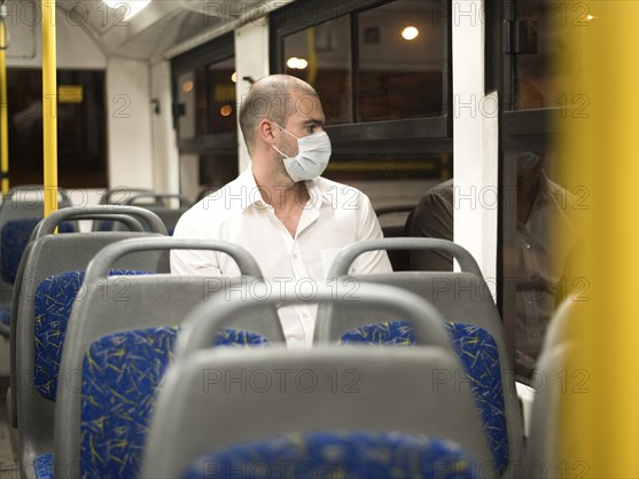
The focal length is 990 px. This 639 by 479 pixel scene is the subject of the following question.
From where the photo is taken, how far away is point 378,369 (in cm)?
125

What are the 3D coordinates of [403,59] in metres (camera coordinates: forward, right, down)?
(3.96, 0.34, -0.73)

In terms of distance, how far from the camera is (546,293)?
2866 millimetres

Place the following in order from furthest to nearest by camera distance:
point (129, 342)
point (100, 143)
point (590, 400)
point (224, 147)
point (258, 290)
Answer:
point (100, 143) > point (224, 147) > point (129, 342) > point (258, 290) > point (590, 400)

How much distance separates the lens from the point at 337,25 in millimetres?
4106

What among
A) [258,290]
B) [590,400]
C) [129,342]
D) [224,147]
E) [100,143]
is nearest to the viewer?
[590,400]

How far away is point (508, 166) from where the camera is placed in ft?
9.70

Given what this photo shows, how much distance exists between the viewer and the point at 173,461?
1.18m

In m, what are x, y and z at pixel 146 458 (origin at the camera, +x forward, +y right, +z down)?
(1.22, -0.21, 0.27)

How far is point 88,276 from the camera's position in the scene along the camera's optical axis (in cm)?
209

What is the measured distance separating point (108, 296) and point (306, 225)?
99cm

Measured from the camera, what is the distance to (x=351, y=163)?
177 inches

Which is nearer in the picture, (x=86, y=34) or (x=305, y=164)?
(x=305, y=164)

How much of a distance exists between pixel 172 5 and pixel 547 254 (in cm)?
274

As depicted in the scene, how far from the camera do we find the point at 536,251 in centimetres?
292

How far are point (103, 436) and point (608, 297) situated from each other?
1.32 meters

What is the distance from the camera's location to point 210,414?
1197 mm

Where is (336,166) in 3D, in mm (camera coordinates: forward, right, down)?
(4453, 78, -329)

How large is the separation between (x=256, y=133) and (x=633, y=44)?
218 centimetres

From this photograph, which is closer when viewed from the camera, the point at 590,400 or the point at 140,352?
the point at 590,400

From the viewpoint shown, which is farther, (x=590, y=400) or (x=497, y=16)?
(x=497, y=16)

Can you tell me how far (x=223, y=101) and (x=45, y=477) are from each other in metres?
3.43

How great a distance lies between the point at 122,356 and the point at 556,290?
1.33 metres
